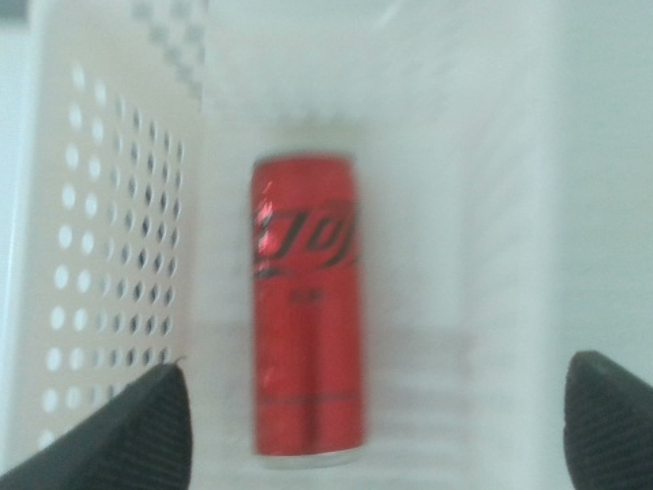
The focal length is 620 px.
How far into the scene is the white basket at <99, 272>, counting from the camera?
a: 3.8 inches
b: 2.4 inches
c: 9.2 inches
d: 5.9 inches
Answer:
c
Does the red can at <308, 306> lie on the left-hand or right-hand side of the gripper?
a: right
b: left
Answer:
b
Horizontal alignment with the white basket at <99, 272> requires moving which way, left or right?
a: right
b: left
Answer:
b
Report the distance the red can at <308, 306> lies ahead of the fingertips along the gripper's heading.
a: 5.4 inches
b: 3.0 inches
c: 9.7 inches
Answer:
a
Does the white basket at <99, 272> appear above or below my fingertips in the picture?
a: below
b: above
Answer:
b
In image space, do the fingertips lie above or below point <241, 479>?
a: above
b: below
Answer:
a
